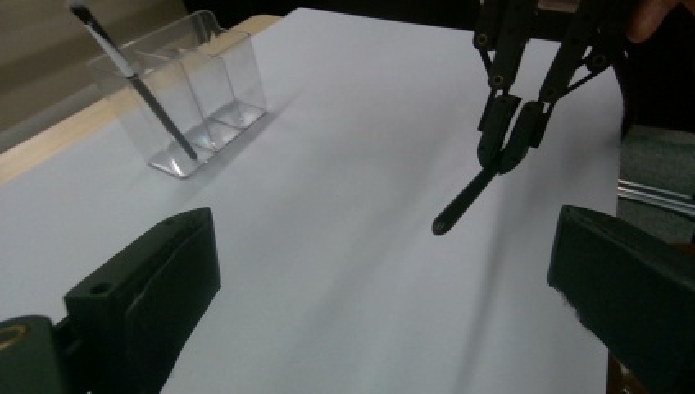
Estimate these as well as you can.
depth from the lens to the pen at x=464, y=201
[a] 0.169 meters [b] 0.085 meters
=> [a]
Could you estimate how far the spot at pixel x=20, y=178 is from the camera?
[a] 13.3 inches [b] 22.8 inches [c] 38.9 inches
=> [a]
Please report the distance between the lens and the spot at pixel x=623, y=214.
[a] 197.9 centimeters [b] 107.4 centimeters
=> [b]
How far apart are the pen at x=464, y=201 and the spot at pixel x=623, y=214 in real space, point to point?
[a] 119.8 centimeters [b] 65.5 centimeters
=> [a]
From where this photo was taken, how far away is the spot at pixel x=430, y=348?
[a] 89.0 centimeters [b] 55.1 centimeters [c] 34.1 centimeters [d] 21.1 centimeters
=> [d]
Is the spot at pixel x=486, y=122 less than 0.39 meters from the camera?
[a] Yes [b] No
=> [a]
